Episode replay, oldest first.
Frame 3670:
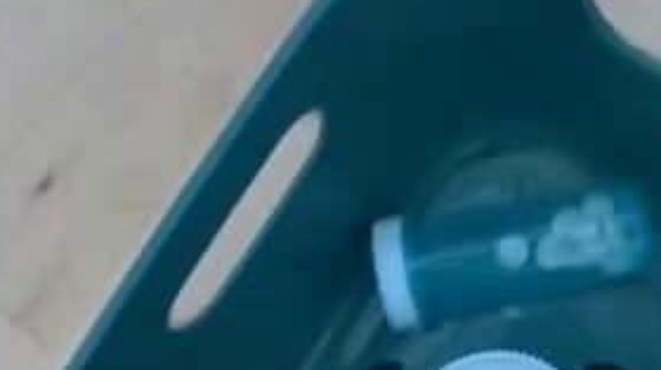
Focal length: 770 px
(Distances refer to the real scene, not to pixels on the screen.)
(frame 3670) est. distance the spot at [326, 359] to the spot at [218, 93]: 8.0 centimetres
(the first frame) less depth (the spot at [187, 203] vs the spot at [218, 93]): the spot at [187, 203]
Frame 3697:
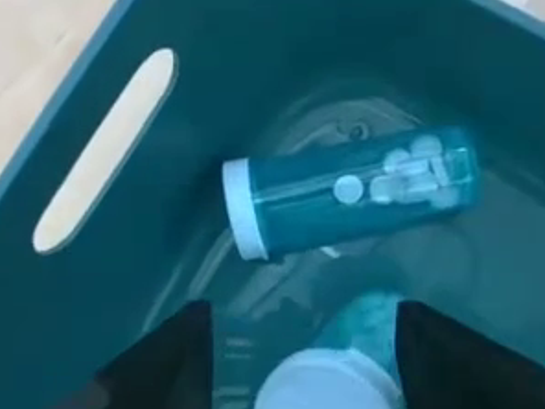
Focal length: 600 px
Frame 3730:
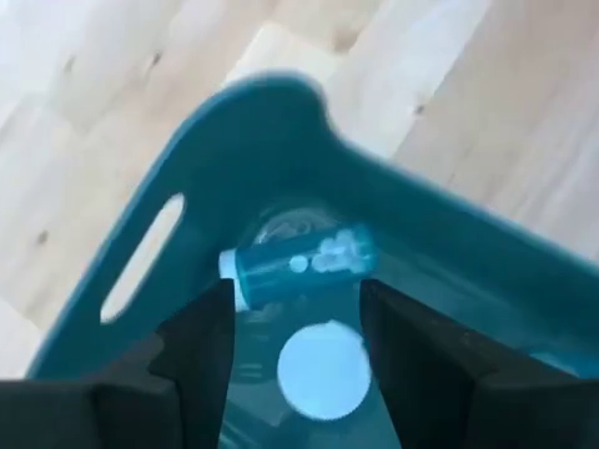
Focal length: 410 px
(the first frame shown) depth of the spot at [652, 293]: 17.7 centimetres
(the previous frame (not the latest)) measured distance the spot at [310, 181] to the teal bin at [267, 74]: 2.9 centimetres
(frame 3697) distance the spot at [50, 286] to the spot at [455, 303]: 10.4 centimetres
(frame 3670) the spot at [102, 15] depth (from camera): 23.3 centimetres
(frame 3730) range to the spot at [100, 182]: 19.7 centimetres
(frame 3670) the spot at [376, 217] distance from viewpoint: 18.7 centimetres
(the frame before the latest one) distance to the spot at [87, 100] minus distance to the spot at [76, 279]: -2.7 centimetres
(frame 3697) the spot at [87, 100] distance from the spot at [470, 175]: 9.5 centimetres
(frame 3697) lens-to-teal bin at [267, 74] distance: 15.1 centimetres
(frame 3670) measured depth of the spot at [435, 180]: 19.3 centimetres
